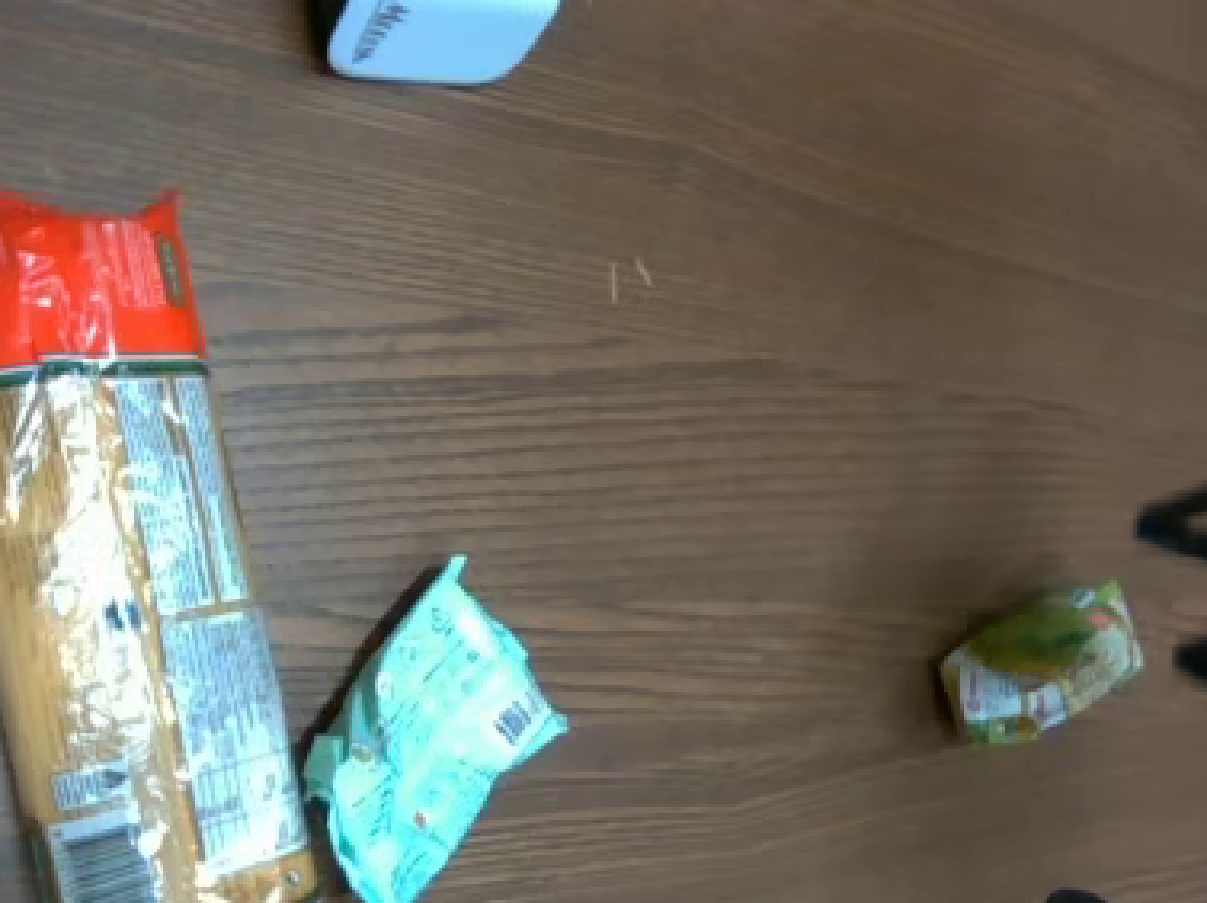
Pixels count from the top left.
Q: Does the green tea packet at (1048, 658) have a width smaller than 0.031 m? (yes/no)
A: no
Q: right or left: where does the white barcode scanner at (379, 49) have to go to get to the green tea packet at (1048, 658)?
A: right
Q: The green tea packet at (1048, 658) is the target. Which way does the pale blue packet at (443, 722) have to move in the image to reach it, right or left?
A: right
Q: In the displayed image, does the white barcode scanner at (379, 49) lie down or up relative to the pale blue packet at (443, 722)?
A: up
